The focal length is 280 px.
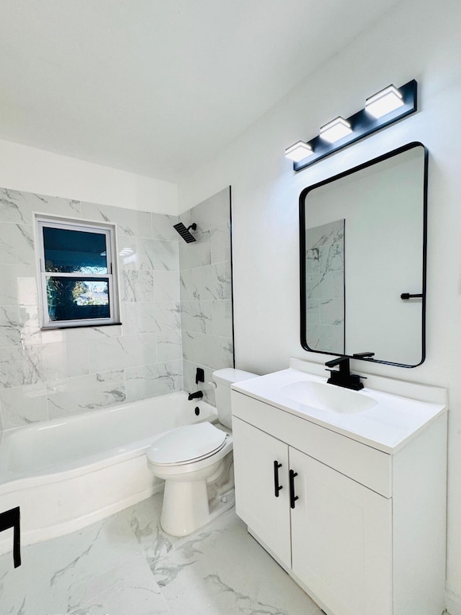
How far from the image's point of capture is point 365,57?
4.26 ft

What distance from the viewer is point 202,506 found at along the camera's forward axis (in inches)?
63.1

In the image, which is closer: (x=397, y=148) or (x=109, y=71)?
(x=397, y=148)

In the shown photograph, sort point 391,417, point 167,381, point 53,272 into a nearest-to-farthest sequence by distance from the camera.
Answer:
point 391,417, point 53,272, point 167,381

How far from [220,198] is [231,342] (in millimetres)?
1130

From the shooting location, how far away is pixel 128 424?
2417 mm

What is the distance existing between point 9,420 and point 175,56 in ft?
8.33

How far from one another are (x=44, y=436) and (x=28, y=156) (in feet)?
6.88

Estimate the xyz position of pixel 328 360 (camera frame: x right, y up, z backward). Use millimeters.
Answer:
(526, -287, -1526)

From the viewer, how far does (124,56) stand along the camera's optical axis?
1.39 metres

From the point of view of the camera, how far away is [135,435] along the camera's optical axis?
2423 millimetres

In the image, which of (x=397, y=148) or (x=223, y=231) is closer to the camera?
(x=397, y=148)

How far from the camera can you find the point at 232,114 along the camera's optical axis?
1.83m

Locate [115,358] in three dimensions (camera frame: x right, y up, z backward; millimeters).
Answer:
(-1026, -460, -2502)

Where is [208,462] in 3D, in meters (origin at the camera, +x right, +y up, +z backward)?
(-0.12, -0.86, -1.54)

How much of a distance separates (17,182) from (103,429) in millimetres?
2010

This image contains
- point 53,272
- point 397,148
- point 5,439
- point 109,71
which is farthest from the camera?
point 53,272

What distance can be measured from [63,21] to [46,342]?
6.30 ft

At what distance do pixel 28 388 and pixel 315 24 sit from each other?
9.10 feet

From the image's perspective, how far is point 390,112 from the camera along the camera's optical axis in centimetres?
120

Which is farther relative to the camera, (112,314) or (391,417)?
(112,314)

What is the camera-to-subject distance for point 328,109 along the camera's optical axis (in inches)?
57.6

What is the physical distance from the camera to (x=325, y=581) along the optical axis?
3.43 feet
